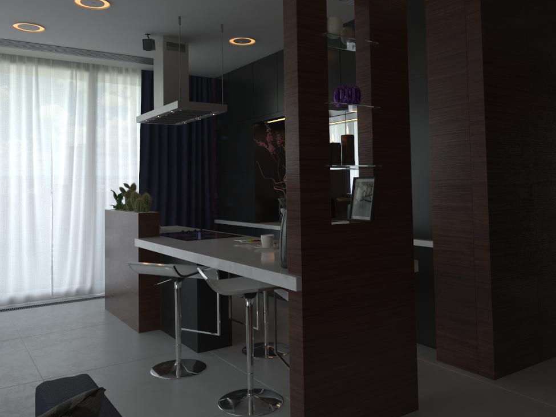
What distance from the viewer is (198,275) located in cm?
348

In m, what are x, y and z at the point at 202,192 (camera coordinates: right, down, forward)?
(-0.95, -0.20, 6.36)

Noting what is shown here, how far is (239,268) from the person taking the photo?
8.77ft

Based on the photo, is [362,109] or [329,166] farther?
[362,109]

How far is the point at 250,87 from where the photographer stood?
18.2 ft

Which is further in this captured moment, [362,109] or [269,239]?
[269,239]

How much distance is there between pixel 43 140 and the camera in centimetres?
534

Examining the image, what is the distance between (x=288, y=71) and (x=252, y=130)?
328 cm

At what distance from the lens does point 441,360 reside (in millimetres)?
3370

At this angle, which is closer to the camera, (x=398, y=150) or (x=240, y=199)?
(x=398, y=150)

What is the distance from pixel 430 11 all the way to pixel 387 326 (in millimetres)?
2079

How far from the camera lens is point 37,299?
5.37 m

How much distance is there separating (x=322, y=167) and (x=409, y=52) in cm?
179

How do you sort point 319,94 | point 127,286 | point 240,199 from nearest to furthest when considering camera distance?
point 319,94
point 127,286
point 240,199

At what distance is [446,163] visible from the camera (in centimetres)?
324

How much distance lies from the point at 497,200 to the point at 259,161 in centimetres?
299

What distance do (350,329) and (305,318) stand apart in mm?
280

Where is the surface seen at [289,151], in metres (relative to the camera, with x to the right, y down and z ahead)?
(0.05, -0.26, 2.30)

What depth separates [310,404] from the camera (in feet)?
7.55

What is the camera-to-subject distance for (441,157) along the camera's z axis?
3267 millimetres

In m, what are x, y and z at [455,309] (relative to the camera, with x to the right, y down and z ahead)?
(1.13, 0.63, 3.25)

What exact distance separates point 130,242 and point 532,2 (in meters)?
3.55

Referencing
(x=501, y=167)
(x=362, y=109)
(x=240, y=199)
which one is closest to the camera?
(x=362, y=109)
